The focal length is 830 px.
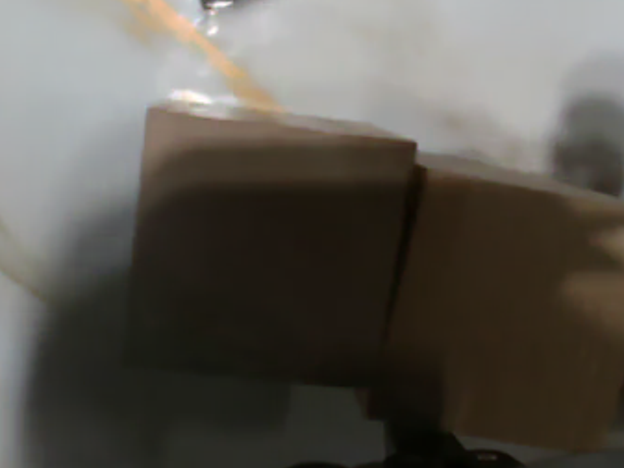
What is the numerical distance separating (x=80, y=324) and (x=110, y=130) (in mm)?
57

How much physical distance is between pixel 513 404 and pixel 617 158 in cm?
9.2

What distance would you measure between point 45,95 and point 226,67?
0.165 ft

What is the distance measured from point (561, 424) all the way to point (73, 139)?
0.483ft

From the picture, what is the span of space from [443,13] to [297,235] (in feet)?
0.299

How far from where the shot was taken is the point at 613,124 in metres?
0.248

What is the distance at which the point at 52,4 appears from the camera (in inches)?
8.78

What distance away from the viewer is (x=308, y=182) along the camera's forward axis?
0.180 m

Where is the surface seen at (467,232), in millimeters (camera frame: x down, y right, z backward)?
(0, 35, -188)

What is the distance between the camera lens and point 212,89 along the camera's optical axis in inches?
9.15

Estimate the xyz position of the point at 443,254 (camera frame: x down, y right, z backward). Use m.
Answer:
(0.005, 0.029, -0.188)

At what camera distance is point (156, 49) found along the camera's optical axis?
22.8 cm

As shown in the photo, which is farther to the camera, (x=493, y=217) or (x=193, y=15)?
(x=193, y=15)

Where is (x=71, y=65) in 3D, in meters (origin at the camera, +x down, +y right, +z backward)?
(-0.046, -0.066, -0.227)

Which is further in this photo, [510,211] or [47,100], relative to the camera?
[47,100]

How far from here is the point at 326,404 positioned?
255 millimetres

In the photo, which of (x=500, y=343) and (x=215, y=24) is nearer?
(x=500, y=343)

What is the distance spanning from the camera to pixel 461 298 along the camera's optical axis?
0.190m

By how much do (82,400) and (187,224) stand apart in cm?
9.5

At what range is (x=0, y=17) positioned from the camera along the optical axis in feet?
0.728

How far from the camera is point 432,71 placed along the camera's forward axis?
239mm
